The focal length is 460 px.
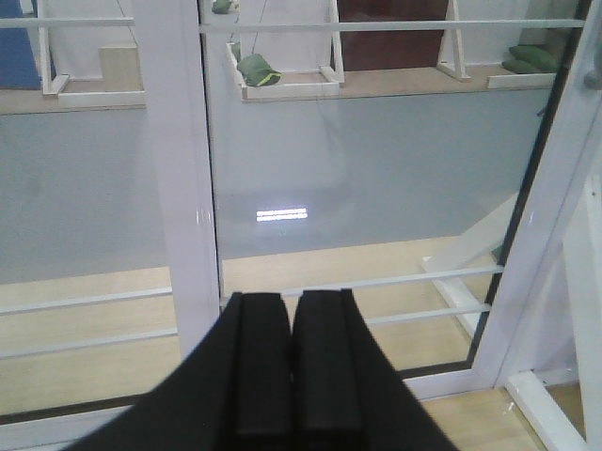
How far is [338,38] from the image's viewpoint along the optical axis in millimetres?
667

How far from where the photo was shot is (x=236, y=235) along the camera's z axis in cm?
82.1

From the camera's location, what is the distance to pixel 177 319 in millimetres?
860

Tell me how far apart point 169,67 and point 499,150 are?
1.903ft

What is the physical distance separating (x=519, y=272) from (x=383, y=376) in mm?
998

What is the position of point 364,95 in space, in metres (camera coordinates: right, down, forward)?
(0.113, -0.170, 0.721)

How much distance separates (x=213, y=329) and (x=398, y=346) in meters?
1.024

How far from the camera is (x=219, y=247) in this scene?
82.1cm

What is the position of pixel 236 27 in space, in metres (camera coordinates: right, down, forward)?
(-0.074, -0.237, 0.625)

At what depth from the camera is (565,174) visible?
2.813 ft

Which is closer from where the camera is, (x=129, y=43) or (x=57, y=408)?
(x=129, y=43)

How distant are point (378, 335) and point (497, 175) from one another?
0.438 metres

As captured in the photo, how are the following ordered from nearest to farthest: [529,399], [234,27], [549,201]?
[234,27]
[549,201]
[529,399]

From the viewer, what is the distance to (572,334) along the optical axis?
108.8cm

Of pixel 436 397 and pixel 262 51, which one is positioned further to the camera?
pixel 436 397

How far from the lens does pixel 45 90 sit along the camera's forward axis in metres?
0.646

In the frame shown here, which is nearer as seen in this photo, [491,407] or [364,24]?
[364,24]

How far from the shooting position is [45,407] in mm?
986

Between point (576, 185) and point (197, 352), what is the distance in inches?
37.43

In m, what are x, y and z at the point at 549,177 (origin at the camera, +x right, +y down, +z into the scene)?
(0.470, -0.051, 0.855)

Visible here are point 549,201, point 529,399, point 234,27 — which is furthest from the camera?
point 529,399

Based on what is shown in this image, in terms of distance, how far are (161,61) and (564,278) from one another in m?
0.911

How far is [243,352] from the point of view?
0.309 feet
